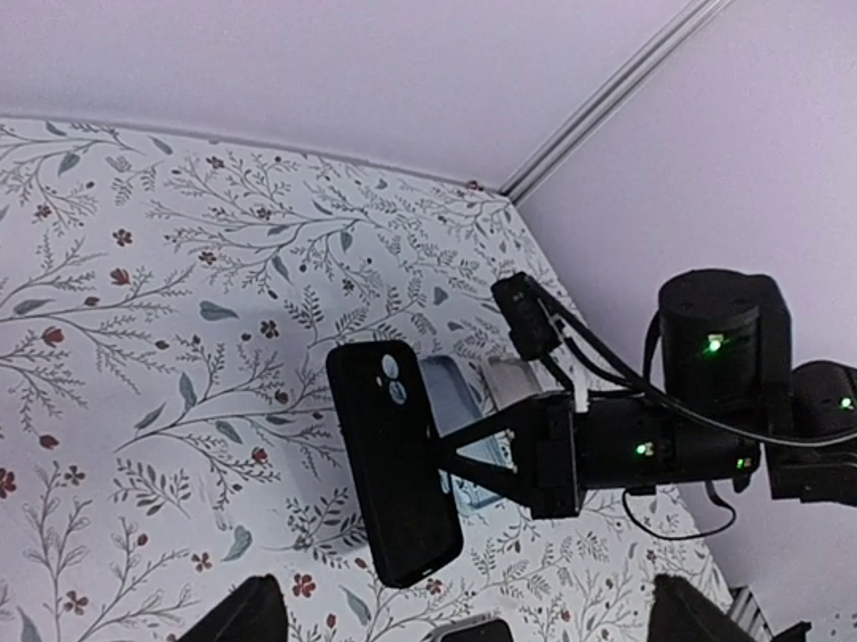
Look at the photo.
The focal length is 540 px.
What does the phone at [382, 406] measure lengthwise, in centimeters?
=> 15.1 centimeters
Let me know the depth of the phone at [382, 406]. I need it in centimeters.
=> 33.3 centimeters
